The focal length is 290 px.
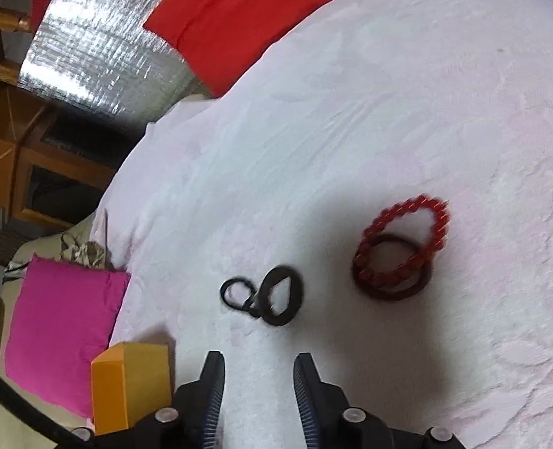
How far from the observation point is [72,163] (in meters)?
0.796

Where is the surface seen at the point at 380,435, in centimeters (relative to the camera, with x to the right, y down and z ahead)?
(2.8, 5.2, 5.7)

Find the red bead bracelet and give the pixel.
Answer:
(406, 238)

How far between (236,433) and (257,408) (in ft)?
0.122

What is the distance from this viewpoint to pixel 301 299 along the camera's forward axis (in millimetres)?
218

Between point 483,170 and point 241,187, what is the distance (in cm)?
26.0

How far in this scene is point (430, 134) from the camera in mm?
195

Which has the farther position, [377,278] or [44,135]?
[44,135]

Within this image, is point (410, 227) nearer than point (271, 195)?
Yes

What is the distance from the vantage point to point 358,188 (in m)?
0.223

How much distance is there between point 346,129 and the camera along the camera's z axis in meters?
0.259

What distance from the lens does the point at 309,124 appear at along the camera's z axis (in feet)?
0.995

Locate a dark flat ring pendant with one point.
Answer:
(282, 298)

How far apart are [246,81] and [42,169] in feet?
2.573

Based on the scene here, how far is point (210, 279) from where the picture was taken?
326 millimetres

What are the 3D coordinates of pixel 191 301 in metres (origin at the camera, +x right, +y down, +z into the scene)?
(-0.106, 0.094, 0.342)

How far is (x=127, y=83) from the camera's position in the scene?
0.822 meters

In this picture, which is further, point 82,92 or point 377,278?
point 82,92

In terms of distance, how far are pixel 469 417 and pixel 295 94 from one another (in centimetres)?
37.0

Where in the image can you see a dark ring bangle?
(392, 295)
